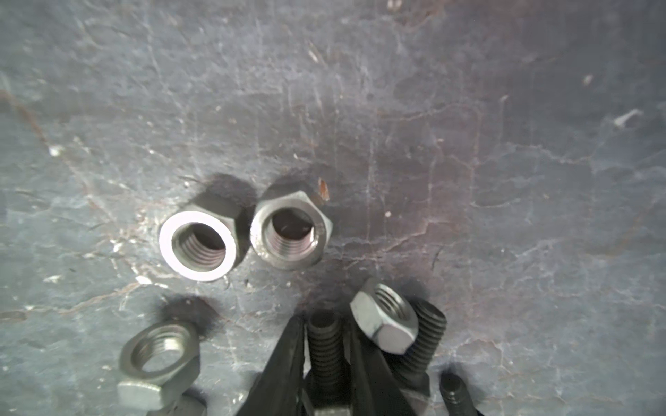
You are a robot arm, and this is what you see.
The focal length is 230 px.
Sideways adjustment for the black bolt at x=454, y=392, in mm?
right: 56 mm
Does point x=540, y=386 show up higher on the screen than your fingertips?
no
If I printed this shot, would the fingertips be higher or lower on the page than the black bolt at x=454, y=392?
higher
